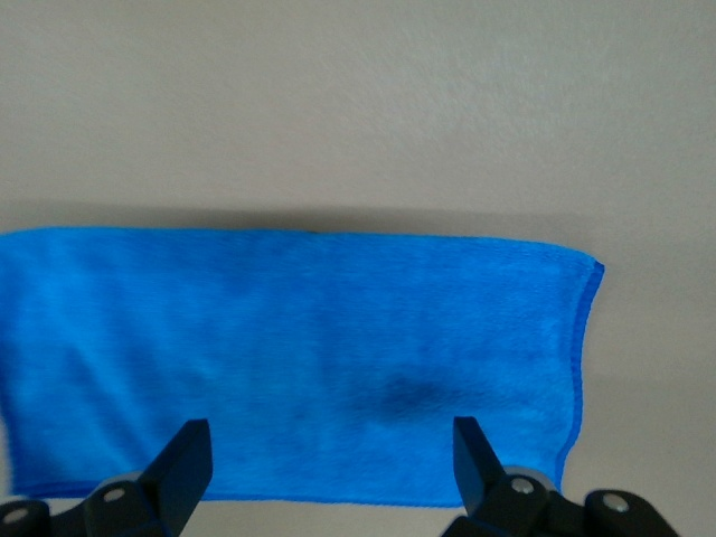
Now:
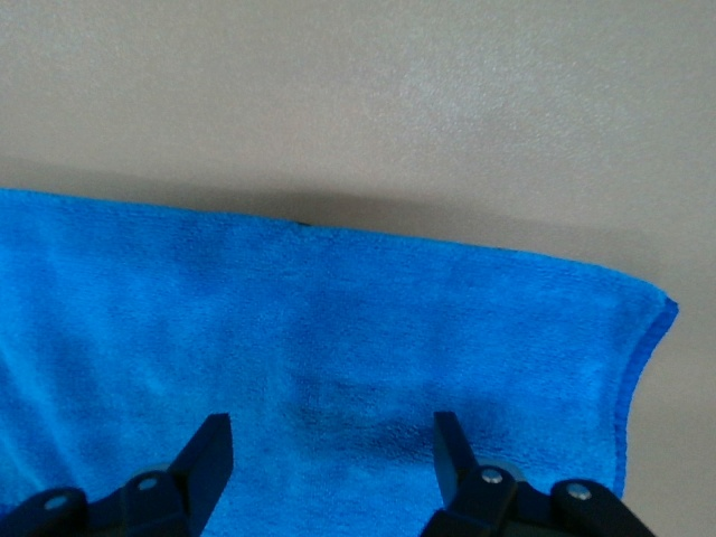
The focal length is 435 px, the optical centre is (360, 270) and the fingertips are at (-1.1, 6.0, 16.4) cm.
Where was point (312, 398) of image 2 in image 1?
[332, 368]
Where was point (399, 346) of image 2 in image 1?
[397, 320]
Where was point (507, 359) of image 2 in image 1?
[482, 323]
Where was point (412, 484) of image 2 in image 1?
[418, 431]
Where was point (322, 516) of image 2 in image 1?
[349, 466]
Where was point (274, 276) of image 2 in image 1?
[295, 275]
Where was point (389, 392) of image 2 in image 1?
[393, 358]
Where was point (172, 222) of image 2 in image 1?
[212, 239]
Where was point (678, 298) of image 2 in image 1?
[610, 261]
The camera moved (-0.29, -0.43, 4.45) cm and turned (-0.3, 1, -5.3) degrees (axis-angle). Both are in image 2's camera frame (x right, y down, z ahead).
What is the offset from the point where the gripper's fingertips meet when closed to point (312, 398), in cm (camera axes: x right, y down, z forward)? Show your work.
Same point in image 1: (332, 368)
Lens distortion: small
Corrected for the turn = (332, 368) rotated by (0.3, -1, 5.3) degrees = (316, 362)
Disparity in y = 362 - 398 = -36 px
Pixels from centre = 362 - 270 = 92 px
Depth = (focal length · move down - pixels from centre · move ahead) / disparity = (435 · (-0.43) - 92 · 4.45) / (-36) = (-187.05 - 409.4) / (-36) = -596.45 / (-36) = 16.6 cm
Right of the camera = (x - centre x) · depth / focal length = (312 - 360) · 16.6 / 435 = -1.8 cm
Down from the camera = (y - centre y) · depth / focal length = (398 - 270) · 16.6 / 435 = 4.9 cm
From the fingertips = (right, down, depth) - fingertips = (-1.8, 4.9, 16.6) - (-1.1, 6.0, 16.4) = (-0.7, -1.1, 0.2) cm
Between the fingers? maybe
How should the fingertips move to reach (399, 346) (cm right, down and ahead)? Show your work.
Same point in image 1: (397, 320)
Lens distortion: small
Corrected for the turn = (397, 320) rotated by (0.3, -1, 5.3) degrees = (385, 320)
Disparity in y = 320 - 346 = -26 px
Pixels from centre = 320 - 270 = 50 px
Depth = (focal length · move down - pixels from centre · move ahead) / disparity = (435 · (-0.43) - 50 · 4.45) / (-26) = (-187.05 - 222.5) / (-26) = -409.55 / (-26) = 15.8 cm
Right of the camera = (x - centre x) · depth / focal length = (399 - 360) · 15.8 / 435 = 1.4 cm
Down from the camera = (y - centre y) · depth / focal length = (346 - 270) · 15.8 / 435 = 2.8 cm
From the fingertips = (right, down, depth) - fingertips = (1.4, 2.8, 15.8) - (-1.1, 6.0, 16.4) = (2.5, -3.2, -0.6) cm
Between the fingers? no
